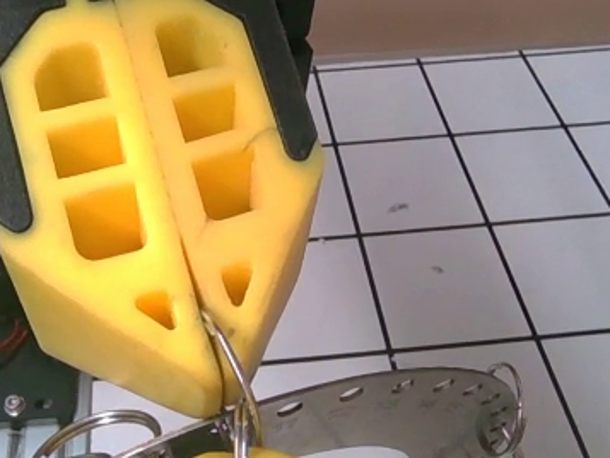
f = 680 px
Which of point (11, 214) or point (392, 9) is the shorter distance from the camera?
point (11, 214)

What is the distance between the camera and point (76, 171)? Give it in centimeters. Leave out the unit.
10.2

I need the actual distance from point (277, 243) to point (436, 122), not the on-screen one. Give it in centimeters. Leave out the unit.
52.9

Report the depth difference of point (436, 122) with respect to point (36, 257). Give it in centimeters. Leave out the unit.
51.8

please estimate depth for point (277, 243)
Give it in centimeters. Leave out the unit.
10.2

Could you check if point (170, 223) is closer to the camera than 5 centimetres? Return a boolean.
False

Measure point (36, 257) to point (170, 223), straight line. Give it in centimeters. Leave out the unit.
1.9

